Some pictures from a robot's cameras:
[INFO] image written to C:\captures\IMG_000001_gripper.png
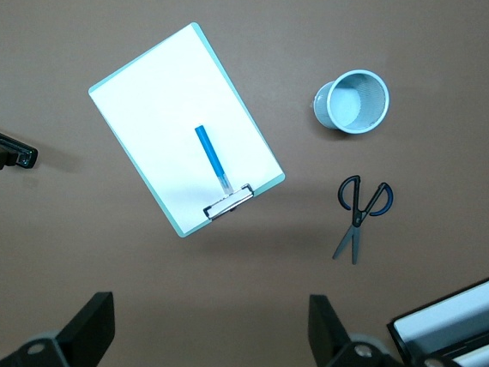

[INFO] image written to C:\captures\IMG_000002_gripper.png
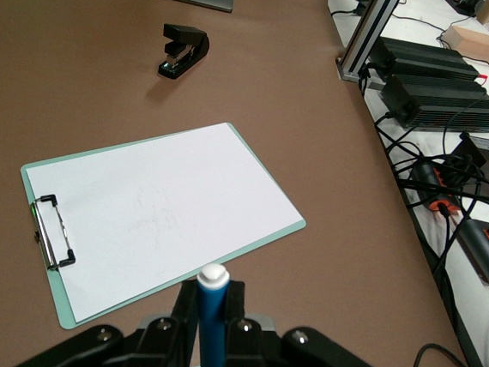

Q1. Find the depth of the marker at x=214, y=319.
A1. Approximately 5.9 in.

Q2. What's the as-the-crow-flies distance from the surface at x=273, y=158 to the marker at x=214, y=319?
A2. About 15.6 in, straight-line.

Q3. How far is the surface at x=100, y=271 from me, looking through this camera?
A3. Somewhere near 13.6 in.

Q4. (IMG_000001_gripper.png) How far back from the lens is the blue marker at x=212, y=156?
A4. It's about 22.4 in away.

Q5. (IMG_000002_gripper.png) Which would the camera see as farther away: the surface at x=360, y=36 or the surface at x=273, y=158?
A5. That would be the surface at x=360, y=36.

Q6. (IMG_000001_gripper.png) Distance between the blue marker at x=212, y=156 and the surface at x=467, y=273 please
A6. I get 20.4 in.

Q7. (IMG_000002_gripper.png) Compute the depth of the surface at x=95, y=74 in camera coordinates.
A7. Close to 22.0 in.

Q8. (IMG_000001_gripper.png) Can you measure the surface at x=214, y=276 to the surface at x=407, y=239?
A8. I'd say 14.2 in.

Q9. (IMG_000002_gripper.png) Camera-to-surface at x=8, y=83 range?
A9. It's 19.5 in away.

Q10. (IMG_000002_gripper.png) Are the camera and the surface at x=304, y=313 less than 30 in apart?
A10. Yes.

